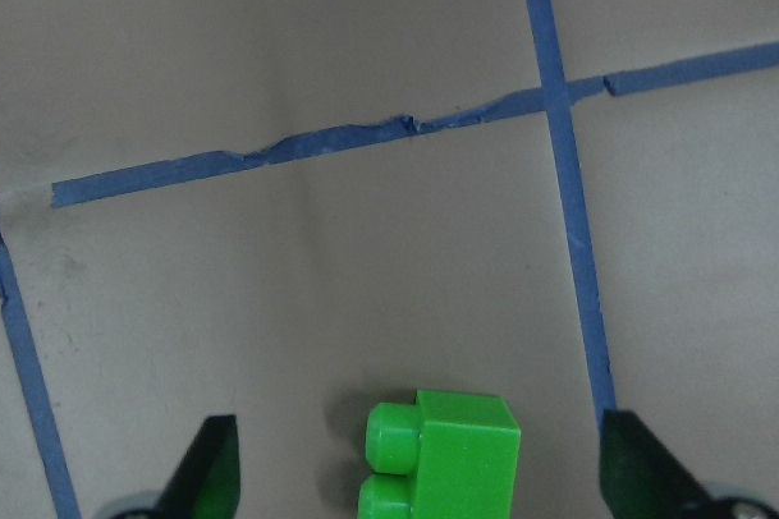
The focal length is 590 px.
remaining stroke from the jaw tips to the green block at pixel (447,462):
62 millimetres
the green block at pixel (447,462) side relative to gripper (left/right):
Right
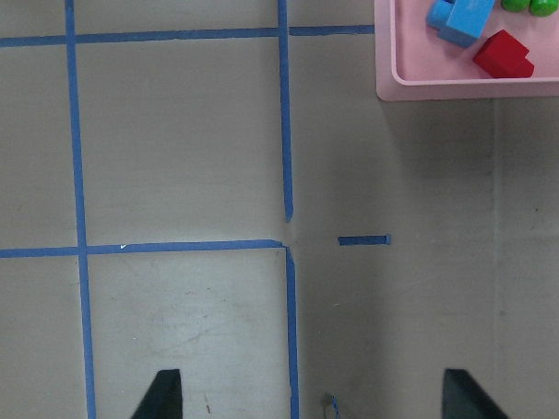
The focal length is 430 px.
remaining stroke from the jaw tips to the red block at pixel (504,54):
317 millimetres
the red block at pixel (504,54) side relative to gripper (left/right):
Right
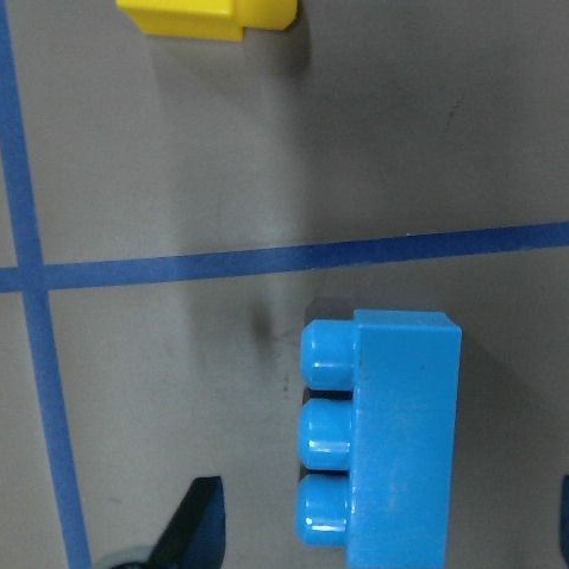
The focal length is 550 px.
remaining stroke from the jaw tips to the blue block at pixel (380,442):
36 millimetres
